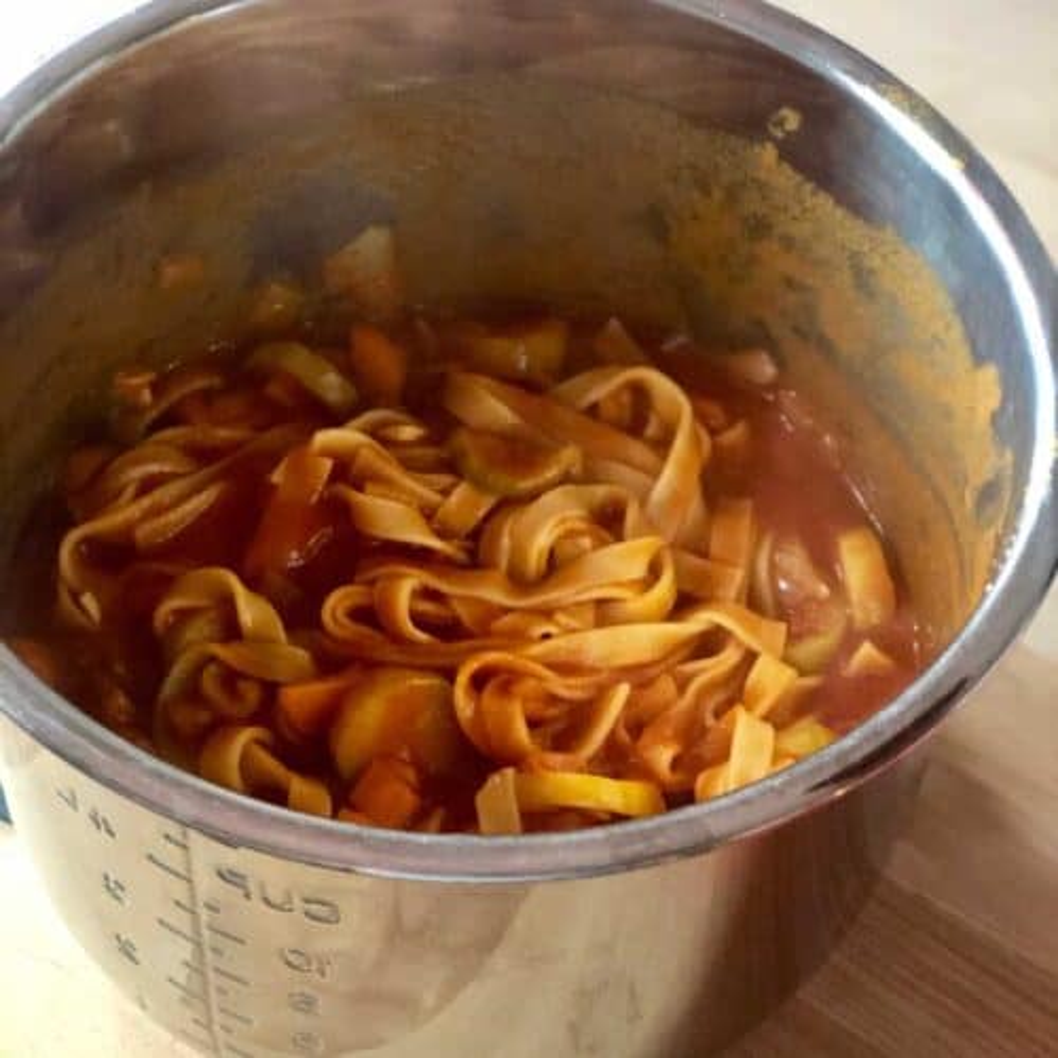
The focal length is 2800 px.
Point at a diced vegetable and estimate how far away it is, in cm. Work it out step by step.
Pixel: (587, 794)
Opposite edges: (515, 788), (663, 800)
Size in the image = sqrt((663 - 515)^2 + (800 - 788)^2) = 148 px
Real size ≈ 3.2 cm
Depth = focal length * real size / size in the image = 2800 * 3.2 / 148 = 60.5 cm
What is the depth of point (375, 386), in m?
0.72
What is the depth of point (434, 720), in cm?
63.6
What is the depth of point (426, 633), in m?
0.67
